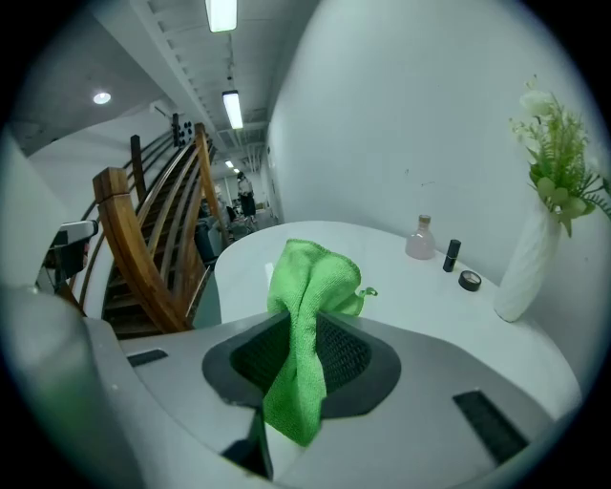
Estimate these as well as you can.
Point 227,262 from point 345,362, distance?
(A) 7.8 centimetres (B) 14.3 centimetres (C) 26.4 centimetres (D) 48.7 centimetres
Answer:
(D) 48.7 centimetres
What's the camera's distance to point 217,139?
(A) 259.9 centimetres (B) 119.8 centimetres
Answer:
(A) 259.9 centimetres
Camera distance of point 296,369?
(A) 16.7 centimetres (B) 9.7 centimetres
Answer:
(B) 9.7 centimetres
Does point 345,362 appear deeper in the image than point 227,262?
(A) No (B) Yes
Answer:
(A) No
